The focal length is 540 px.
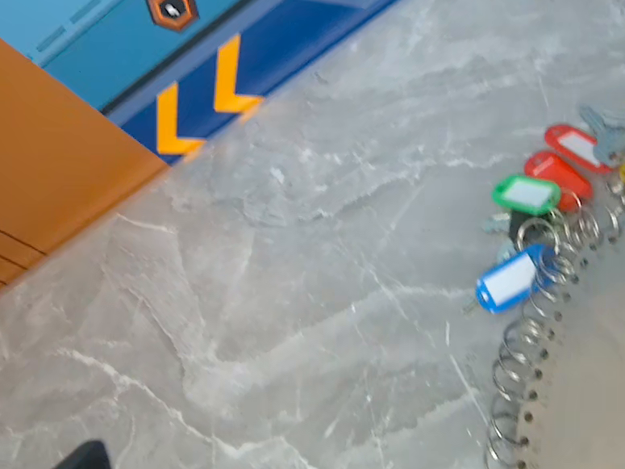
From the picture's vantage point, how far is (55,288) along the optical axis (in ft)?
2.029

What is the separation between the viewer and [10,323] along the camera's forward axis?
641 mm

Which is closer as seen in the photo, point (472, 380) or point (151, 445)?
point (472, 380)

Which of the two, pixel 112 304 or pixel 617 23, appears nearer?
pixel 617 23

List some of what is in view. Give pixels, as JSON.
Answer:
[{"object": "keyring", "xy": [579, 375]}]

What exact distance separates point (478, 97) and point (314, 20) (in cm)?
22.2

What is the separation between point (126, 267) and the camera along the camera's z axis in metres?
0.550

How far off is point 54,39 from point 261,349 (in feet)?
1.107

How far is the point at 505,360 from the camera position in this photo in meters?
0.280

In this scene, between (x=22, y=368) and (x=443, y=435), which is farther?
(x=22, y=368)

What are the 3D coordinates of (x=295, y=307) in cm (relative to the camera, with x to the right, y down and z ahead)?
(-0.9, 4.4, 38.9)

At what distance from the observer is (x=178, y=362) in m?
0.441

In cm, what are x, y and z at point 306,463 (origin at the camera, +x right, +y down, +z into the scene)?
(0.0, 11.9, 33.1)

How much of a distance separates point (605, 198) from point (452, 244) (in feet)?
0.302

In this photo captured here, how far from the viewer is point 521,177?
12.32 inches

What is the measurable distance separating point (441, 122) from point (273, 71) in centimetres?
24.0

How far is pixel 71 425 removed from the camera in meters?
0.487

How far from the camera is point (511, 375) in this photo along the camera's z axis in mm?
274
